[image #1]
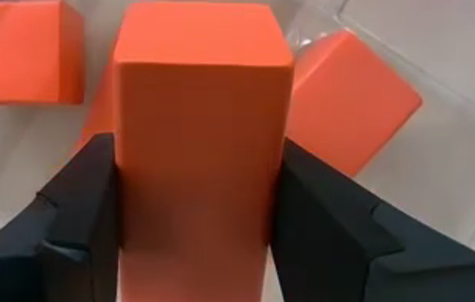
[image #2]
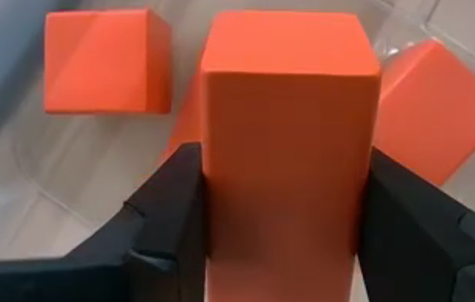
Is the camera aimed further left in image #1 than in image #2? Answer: No
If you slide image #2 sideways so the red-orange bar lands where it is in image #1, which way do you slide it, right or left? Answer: Left
